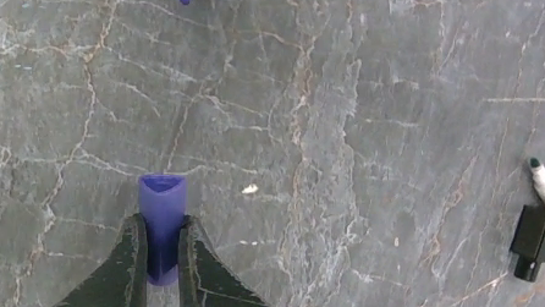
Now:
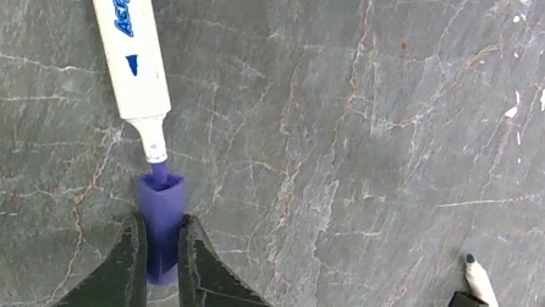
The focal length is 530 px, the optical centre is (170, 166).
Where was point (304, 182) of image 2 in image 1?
[322, 59]
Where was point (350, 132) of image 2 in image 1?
[366, 8]
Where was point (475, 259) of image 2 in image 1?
[543, 165]
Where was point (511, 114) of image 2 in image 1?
out of view
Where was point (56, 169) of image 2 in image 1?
[65, 26]
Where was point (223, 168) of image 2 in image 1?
[231, 36]
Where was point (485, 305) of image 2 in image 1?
out of view
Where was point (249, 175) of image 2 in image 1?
[260, 46]
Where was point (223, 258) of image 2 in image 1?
[242, 134]
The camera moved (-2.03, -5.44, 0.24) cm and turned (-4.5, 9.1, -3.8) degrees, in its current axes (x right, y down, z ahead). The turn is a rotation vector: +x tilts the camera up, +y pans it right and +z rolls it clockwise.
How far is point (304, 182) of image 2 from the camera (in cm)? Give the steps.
Same point in image 1: (322, 59)
Lens distortion: small
With the camera's turn undone = (322, 59) rotated by (4.5, -9.1, 3.8) degrees = (244, 27)
Shift in y = 27 - 182 = -155 px
Pixels from centre = 27 - 166 = -139 px
Depth = (focal length * move down - pixels from centre * move ahead) / shift = (530 * (-5.44) - (-139) * 0.24) / (-155) = (-2883.2 - (-33.36)) / (-155) = -2849.84 / (-155) = 18.4 cm
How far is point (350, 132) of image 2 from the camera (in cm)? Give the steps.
Same point in image 1: (366, 8)
Lens distortion: small
With the camera's turn undone = (366, 8) rotated by (4.5, -9.1, 3.8) degrees = (290, -20)
Shift in y = -20 - 132 = -152 px
Pixels from centre = -20 - 166 = -186 px
Depth = (focal length * move down - pixels from centre * move ahead) / shift = (530 * (-5.44) - (-186) * 0.24) / (-152) = (-2883.2 - (-44.64)) / (-152) = -2838.56 / (-152) = 18.7 cm
